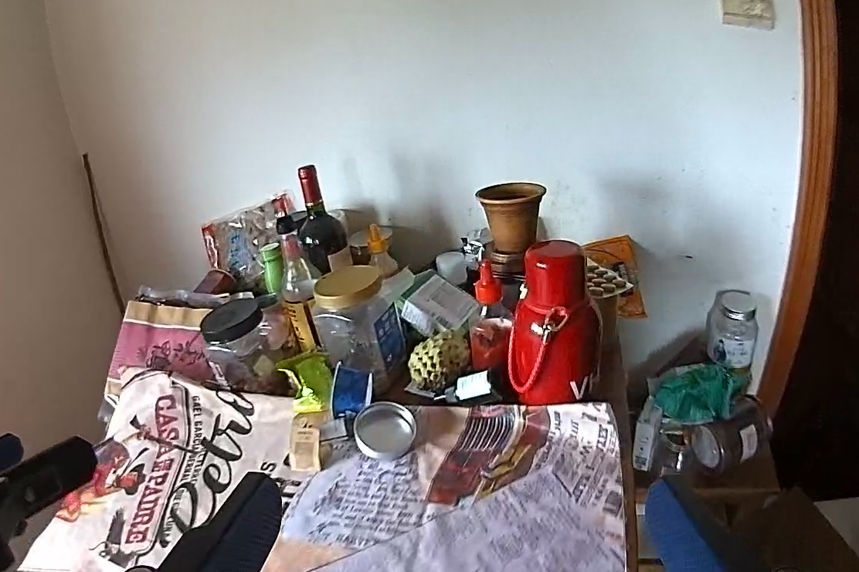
Input: Which way does the low wooden stand located at (749, 476) travel if it's shoved outward, away from the photo's middle, right or left? Answer in JSON.
Output: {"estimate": "right"}
Input: To pan the camera from the red flask toward the crumpled green wrapper located at (312, 375), which way should it turn, right or left? Answer in JSON.
Output: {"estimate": "left"}
Input: If I'm looking into the lens and want the crumpled green wrapper located at (312, 375) moved next to the red flask, do I move it to my right or left? Answer in JSON.
Output: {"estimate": "left"}
